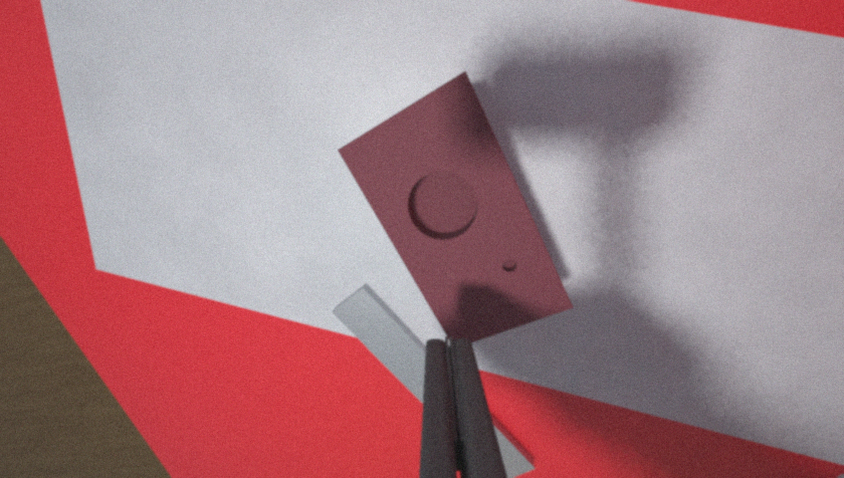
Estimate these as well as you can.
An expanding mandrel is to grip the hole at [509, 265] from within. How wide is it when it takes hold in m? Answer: 0.006 m
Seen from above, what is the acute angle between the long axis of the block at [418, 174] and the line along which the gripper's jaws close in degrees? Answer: 61°
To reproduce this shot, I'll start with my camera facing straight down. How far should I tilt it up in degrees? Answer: 21°
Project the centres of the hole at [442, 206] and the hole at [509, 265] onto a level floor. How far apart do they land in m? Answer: 0.041 m
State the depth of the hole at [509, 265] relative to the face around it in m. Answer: 0.005 m
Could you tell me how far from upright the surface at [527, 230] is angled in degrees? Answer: 90°
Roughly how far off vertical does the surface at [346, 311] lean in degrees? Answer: 90°
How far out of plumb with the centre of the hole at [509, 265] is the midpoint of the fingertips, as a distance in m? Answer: 0.029 m
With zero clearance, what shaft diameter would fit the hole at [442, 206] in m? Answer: 0.031 m
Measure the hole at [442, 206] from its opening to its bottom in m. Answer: 0.010 m
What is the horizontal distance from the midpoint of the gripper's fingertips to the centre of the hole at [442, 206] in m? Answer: 0.042 m
